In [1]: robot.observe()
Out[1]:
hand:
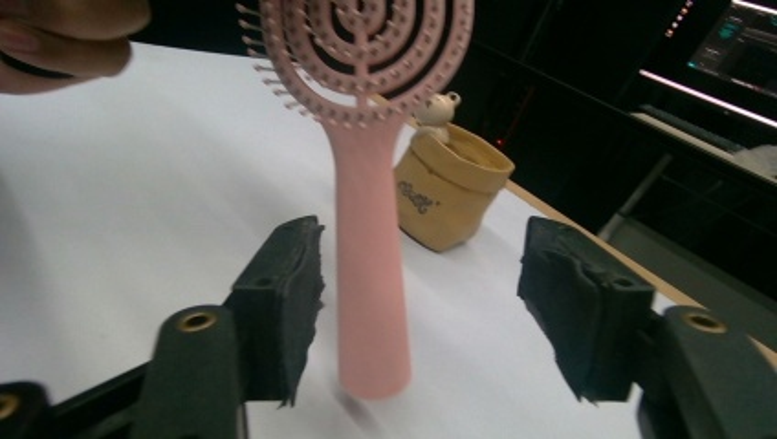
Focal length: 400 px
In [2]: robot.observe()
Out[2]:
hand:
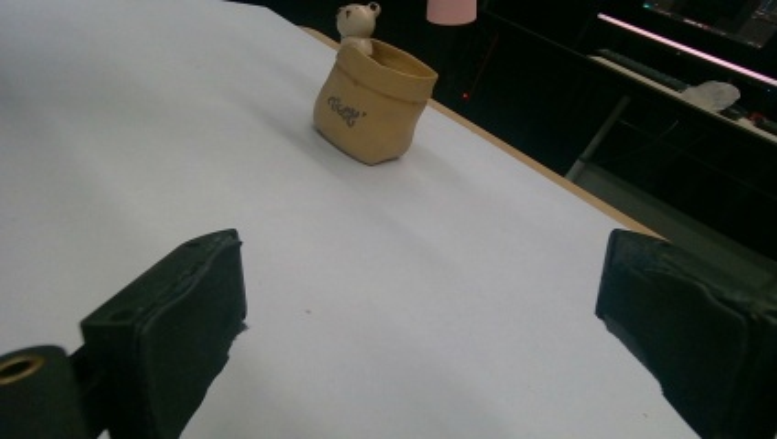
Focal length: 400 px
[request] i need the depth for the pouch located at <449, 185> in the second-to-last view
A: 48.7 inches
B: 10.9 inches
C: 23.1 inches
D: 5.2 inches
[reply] B
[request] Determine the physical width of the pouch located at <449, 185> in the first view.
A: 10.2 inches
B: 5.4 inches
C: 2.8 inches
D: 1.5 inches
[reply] C
